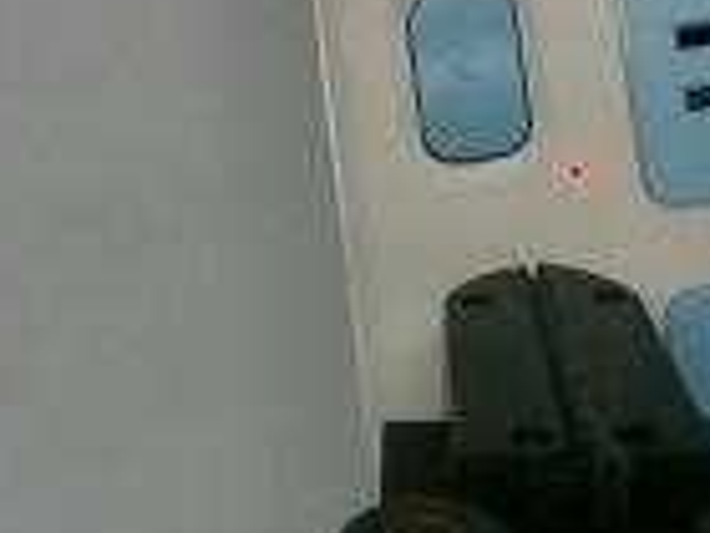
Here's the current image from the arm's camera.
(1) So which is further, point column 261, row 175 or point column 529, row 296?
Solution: point column 261, row 175
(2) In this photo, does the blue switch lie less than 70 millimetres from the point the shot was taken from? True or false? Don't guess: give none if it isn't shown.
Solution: False.
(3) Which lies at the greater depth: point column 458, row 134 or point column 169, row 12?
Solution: point column 169, row 12
